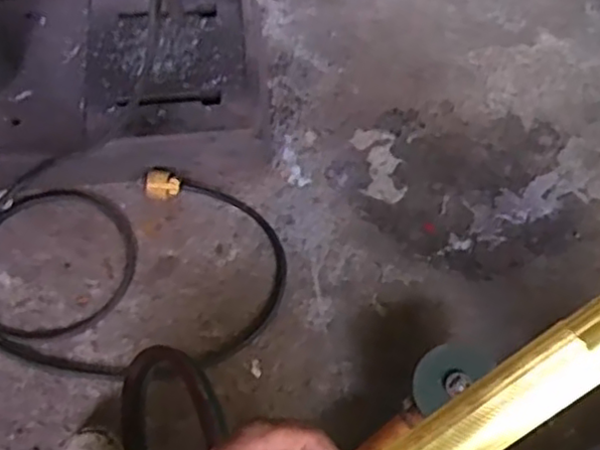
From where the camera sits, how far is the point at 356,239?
954 mm

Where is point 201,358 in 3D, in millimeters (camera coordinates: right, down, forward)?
(-125, 179, 890)

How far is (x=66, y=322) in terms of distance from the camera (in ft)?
3.042

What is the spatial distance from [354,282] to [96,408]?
0.371 m

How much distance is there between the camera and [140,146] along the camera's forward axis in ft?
3.120

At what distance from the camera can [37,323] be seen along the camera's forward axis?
0.932 meters

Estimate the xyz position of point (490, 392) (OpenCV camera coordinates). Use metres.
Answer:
(0.077, 0.067, 0.259)

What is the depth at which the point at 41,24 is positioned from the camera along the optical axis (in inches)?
41.47

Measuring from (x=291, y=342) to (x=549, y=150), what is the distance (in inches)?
19.16

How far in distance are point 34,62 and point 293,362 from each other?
1.909 ft

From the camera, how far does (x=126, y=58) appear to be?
3.370ft

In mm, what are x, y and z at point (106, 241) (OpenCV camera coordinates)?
(-269, 27, 985)

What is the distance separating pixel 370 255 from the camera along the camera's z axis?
942 millimetres

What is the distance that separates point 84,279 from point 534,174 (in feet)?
2.168

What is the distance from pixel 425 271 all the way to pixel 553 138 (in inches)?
11.88

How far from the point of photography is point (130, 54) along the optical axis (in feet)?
3.385

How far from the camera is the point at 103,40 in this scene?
1.046 meters

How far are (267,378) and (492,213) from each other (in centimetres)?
39.7
